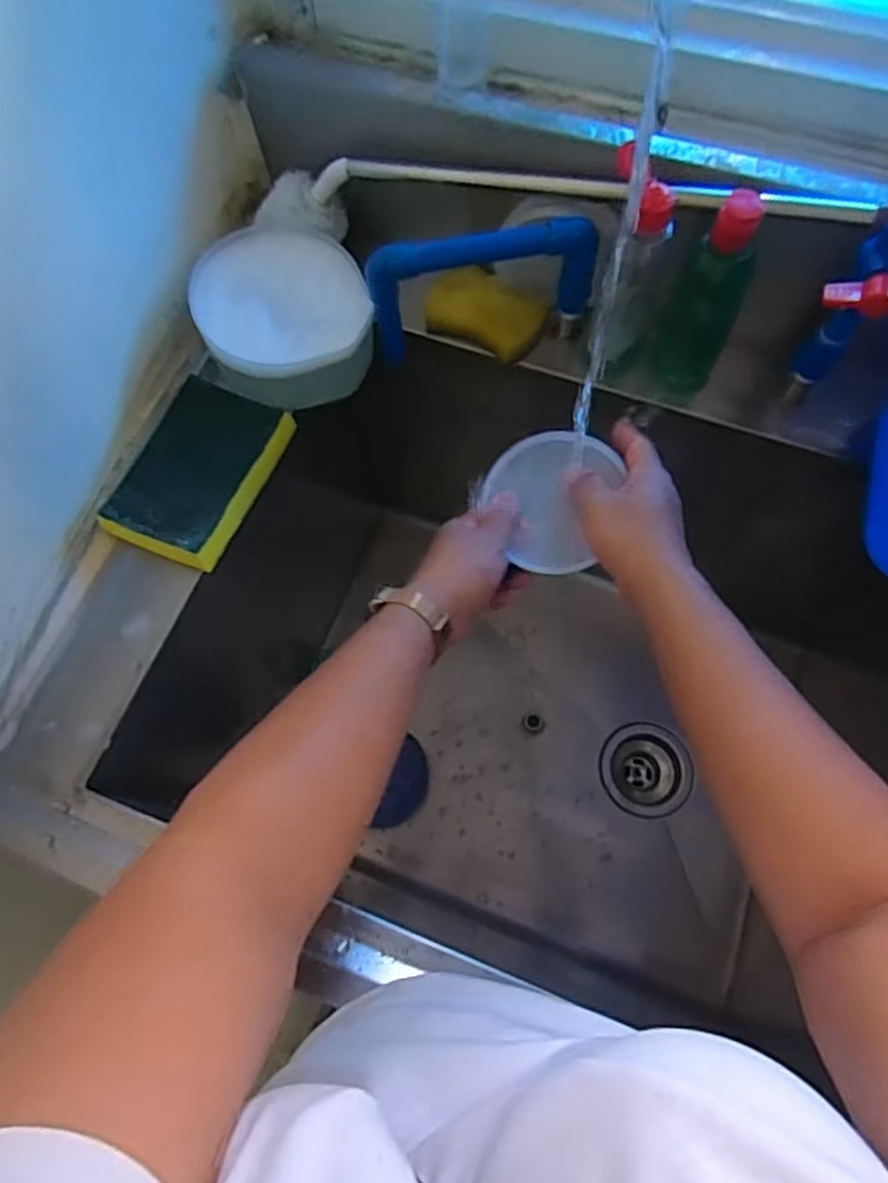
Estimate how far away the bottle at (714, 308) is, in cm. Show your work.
Edges: (755, 192), (664, 396)
Physical size ≈ 17.4 cm
Size in the image = sqrt((755 - 664)^2 + (396 - 192)^2) = 223 px
Focal length ≈ 680 px
Depth = focal length * physical size / size in the image = 680 * 17.4 / 223 = 53.1 cm
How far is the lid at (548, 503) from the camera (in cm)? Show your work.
Edges: (481, 482), (623, 482)
Physical size ≈ 10.6 cm
Size in the image = 623 - 481 = 142 px
Depth = focal length * physical size / size in the image = 680 * 10.6 / 142 = 50.8 cm
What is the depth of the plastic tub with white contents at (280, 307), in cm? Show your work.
Edges: (188, 309), (374, 309)
Physical size ≈ 16.2 cm
Size in the image = 374 - 188 = 186 px
Depth = focal length * physical size / size in the image = 680 * 16.2 / 186 = 59.2 cm
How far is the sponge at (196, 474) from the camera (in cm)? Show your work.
Edges: (245, 398), (150, 553)
Physical size ≈ 14.6 cm
Size in the image = sqrt((245 - 150)^2 + (553 - 398)^2) = 182 px
Depth = focal length * physical size / size in the image = 680 * 14.6 / 182 = 54.5 cm
